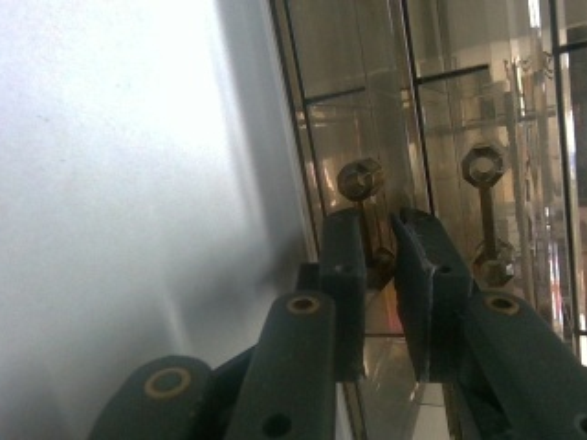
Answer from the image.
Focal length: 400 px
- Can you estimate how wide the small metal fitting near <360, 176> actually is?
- 1.1 centimetres.
